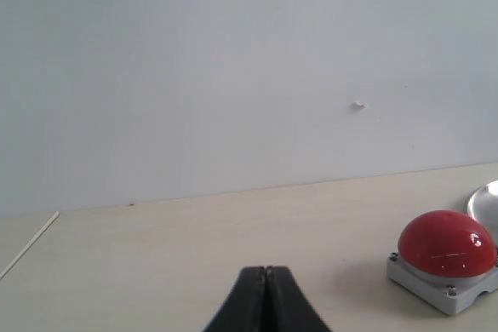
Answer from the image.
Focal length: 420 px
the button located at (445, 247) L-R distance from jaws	right 17.1cm
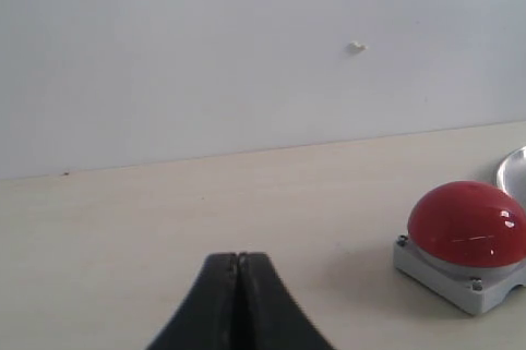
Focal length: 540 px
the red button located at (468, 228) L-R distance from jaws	right 17.1cm
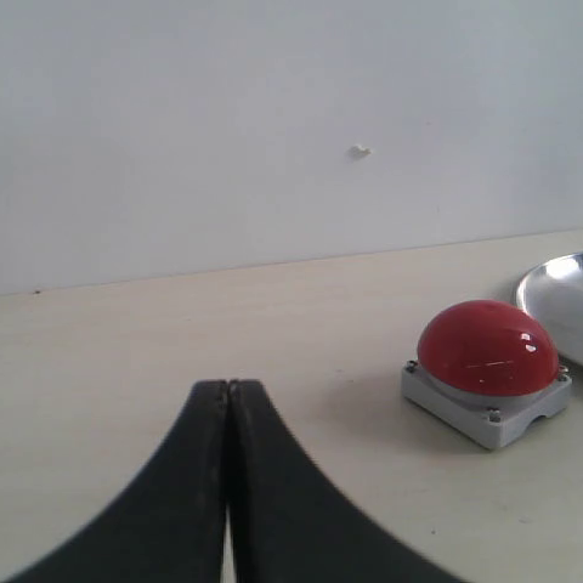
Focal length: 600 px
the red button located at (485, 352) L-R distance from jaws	right 17.1cm
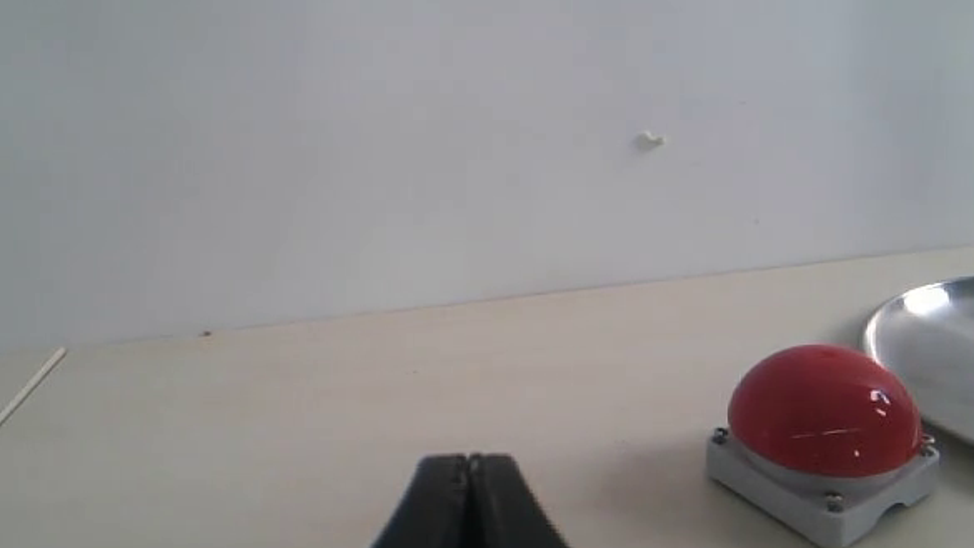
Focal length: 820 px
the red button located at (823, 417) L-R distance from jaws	right 17.2cm
